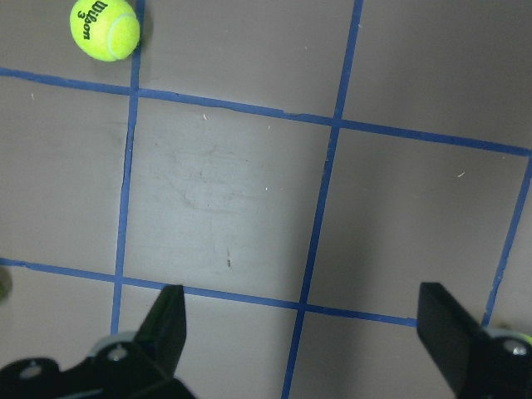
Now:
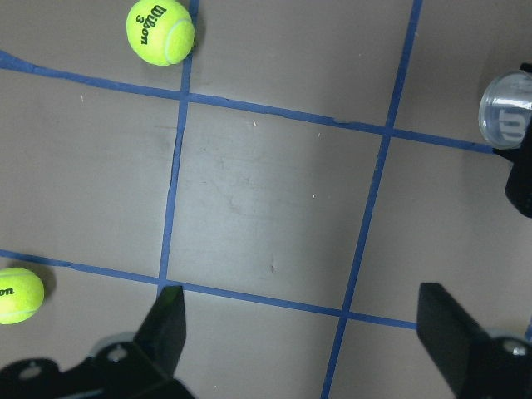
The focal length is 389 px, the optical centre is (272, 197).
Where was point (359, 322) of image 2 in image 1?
[317, 315]
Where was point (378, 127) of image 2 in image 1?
[327, 119]
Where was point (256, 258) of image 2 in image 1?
[212, 253]
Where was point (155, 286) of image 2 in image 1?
[112, 284]
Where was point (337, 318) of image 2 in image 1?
[295, 311]
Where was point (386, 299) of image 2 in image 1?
[343, 291]
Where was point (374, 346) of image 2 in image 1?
[333, 338]
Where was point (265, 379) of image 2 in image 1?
[226, 375]
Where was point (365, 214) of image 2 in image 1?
[318, 205]
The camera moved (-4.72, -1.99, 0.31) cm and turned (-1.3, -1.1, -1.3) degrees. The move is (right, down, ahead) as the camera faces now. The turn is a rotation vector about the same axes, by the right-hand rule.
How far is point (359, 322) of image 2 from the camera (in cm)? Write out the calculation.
Match in image 1: (317, 315)
Lens distortion: small
Corrected for the turn = (317, 315) rotated by (1.3, 1.1, 1.3) degrees = (322, 307)
Shift in x = 322 - 359 = -37 px
Pixels from centre = 322 - 272 = 50 px
Depth = (focal length × move right - pixels from centre × move ahead) / shift = (389 × (-4.72) - 50 × 0.31) / (-37) = (-1836.08 - 15.5) / (-37) = -1851.58 / (-37) = 50.0 cm
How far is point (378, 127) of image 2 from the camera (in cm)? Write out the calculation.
Match in image 1: (327, 119)
Lens distortion: small
Corrected for the turn = (327, 119) rotated by (1.3, 1.1, 1.3) degrees = (337, 111)
Shift in x = 337 - 378 = -41 px
Pixels from centre = 337 - 272 = 65 px
Depth = (focal length × move right - pixels from centre × move ahead) / shift = (389 × (-4.72) - 65 × 0.31) / (-41) = (-1836.08 - 20.15) / (-41) = -1856.23 / (-41) = 45.3 cm
